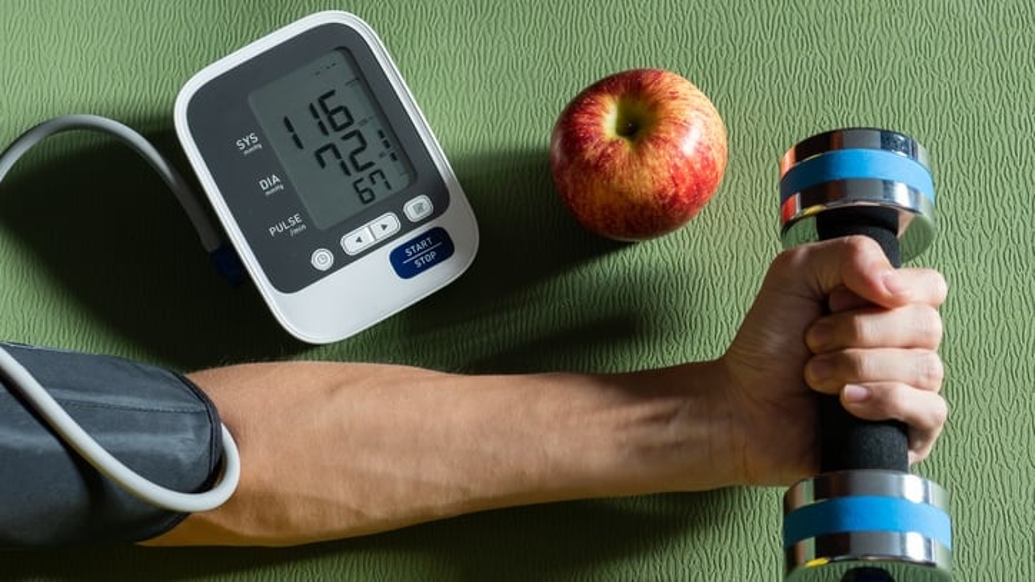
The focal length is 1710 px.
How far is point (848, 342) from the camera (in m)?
0.664
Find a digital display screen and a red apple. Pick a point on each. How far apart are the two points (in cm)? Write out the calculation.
Digital display screen: pixel (332, 139), depth ≈ 76.6 cm
Red apple: pixel (638, 153), depth ≈ 71.8 cm
Offset in the image plane ≈ 13.4 cm
Depth offset = 76.6 − 71.8 = 4.8 cm
Total distance = √(offset in the image plane² + depth offset²) = √(13.4² + 4.8²) = 14.2 cm
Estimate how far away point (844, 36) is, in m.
0.777
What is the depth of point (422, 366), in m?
0.770
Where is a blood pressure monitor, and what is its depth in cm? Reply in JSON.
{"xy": [325, 178], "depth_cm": 76.5}
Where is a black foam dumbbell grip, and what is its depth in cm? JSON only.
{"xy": [834, 418], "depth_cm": 66.4}
